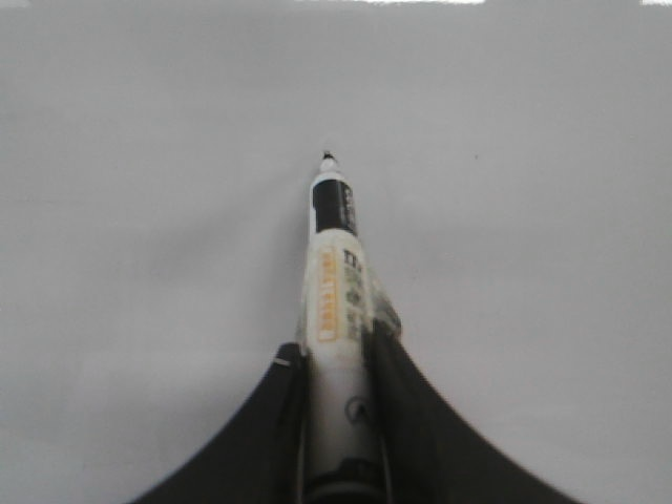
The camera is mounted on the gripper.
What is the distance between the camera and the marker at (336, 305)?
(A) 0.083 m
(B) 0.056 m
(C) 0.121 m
(C) 0.121 m
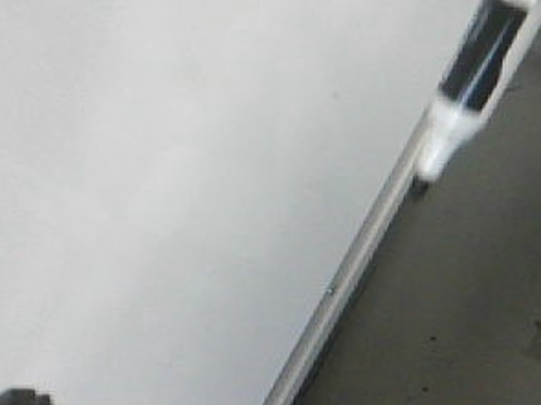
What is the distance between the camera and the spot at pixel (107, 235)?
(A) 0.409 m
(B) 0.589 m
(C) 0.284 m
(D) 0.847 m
(A) 0.409 m
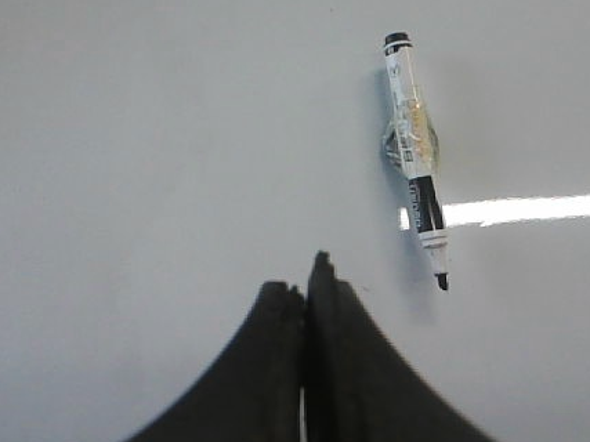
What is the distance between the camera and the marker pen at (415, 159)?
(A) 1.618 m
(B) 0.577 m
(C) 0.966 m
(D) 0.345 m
(D) 0.345 m
